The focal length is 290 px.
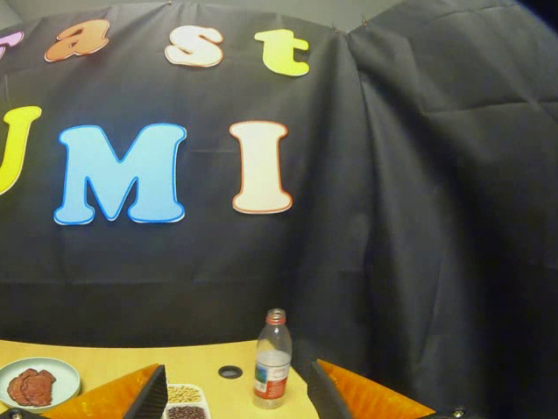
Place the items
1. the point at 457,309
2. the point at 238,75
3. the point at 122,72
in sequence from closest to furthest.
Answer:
the point at 457,309 → the point at 122,72 → the point at 238,75

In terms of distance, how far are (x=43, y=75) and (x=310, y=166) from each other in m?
0.894

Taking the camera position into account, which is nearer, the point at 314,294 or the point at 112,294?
the point at 112,294

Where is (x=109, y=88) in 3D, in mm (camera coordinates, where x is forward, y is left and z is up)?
(631, 450, 415)

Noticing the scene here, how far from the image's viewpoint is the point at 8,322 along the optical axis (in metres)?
0.441

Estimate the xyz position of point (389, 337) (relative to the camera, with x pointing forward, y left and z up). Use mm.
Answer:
(615, -297, -353)

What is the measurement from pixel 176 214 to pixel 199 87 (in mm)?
430

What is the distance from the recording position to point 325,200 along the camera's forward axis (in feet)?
2.640

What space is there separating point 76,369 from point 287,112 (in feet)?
3.143

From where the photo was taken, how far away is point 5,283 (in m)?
0.458

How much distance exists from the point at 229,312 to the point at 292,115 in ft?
2.229

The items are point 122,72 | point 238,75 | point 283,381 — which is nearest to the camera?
point 283,381

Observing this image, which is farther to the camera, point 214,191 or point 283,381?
point 214,191

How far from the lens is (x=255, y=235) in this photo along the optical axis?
0.754m

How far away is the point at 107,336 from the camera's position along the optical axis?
566 mm

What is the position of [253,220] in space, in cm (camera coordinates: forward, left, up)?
(75.6, 6.7, -3.3)

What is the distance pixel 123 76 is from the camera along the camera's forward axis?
649mm

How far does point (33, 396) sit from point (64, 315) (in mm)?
315

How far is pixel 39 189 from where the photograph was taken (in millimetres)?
532

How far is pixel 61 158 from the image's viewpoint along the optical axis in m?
0.564

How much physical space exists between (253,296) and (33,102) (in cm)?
92.2

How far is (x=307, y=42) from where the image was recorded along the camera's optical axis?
0.899 metres
